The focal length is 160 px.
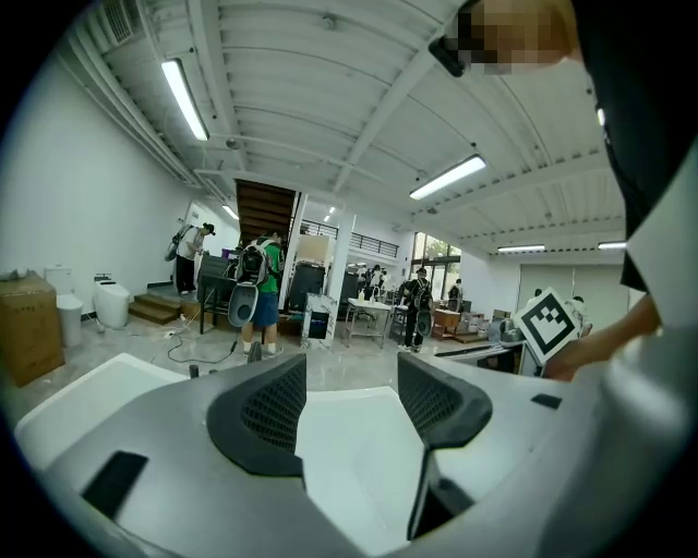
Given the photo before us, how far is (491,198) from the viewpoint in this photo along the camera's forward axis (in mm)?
1928

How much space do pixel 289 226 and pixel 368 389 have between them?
3863mm

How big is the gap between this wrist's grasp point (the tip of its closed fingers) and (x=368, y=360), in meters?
2.568

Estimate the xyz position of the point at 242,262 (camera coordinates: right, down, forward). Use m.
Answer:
(-1.177, -0.152, 1.572)

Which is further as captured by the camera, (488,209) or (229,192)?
(229,192)

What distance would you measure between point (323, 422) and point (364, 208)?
3.312 metres

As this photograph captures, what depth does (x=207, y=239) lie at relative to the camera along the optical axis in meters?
3.895

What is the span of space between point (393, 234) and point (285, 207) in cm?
317.1

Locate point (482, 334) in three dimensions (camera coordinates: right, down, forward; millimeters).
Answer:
(4120, 1838, 4257)

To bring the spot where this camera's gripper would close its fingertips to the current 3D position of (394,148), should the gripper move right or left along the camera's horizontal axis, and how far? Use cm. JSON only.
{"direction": "right", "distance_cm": 53.3}

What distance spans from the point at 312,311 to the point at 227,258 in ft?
5.912

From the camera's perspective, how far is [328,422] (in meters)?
0.526

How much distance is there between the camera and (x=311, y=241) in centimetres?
454.7

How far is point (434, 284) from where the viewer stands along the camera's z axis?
18.137 ft

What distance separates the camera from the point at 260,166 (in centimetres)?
246.6

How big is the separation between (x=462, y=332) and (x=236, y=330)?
569.2 centimetres

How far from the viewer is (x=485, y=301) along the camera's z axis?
4.771 meters

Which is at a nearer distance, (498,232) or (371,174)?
(371,174)

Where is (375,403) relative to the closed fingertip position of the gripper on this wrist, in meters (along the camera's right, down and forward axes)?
(0.106, 0.572, 0.572)

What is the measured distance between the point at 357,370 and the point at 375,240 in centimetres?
367.3

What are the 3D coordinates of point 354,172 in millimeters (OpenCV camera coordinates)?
(43, -1731, 2479)

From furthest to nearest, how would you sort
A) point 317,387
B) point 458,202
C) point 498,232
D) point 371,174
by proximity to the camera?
point 498,232, point 458,202, point 371,174, point 317,387

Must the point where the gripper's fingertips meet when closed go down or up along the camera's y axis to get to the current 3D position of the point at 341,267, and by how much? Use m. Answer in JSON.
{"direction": "up", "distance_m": 0.213}

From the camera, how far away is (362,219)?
15.489 ft

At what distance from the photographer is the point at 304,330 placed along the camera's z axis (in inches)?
92.90

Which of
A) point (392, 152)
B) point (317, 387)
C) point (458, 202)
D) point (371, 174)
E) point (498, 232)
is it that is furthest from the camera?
point (498, 232)
